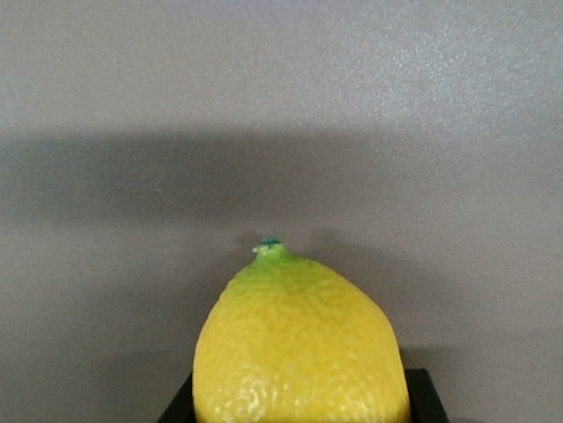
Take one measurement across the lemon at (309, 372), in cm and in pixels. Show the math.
Real size ≈ 5.5 cm
Edges: (194, 372), (403, 372)
Size in the image = 403 - 194 = 209 px
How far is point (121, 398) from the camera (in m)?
0.168
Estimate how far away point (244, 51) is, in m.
0.147
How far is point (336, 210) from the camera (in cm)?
15.7
